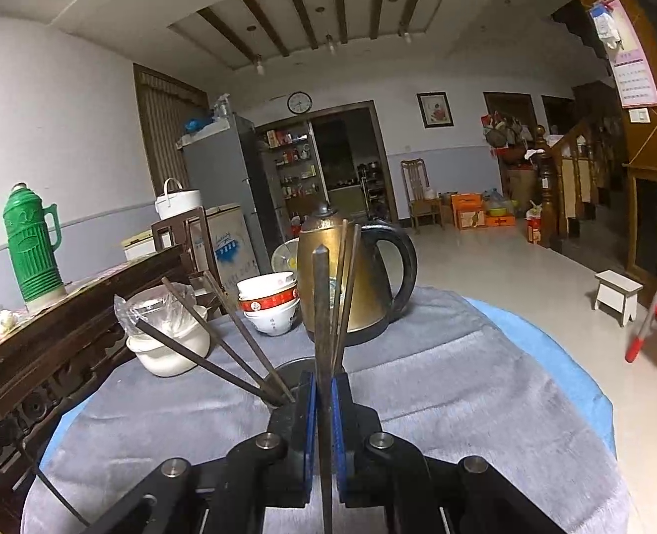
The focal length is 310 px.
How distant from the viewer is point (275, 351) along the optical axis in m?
0.531

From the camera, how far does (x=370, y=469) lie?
0.223ft

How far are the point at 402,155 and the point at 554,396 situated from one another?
14.655 ft

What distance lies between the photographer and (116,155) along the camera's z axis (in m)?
1.811

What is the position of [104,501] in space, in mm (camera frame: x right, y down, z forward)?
(-278, 279, 212)

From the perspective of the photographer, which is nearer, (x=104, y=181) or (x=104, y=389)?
(x=104, y=389)

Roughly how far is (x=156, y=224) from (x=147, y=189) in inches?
33.81

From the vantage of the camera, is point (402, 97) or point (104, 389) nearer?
point (104, 389)

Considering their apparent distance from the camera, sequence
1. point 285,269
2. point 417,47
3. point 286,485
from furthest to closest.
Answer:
point 417,47
point 285,269
point 286,485

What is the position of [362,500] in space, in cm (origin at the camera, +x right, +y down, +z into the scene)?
(1.0, 6.0, 6.2)

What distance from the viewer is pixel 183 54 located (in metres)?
2.367

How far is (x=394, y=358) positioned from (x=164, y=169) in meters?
2.806

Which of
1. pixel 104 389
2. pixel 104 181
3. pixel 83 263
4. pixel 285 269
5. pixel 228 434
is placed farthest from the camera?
pixel 285 269

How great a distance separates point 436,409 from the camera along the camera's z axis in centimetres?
31.2

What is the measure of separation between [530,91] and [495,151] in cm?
139.8

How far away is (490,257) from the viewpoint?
8.430 ft

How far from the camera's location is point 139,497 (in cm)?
4.8

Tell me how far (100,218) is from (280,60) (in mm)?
3118

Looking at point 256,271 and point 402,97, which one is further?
point 402,97

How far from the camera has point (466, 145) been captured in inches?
160.96

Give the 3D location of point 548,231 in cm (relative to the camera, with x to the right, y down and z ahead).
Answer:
(221.4, -42.8, 249.9)

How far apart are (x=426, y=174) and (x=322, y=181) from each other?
1.568 metres

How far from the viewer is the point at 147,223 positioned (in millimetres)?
2129
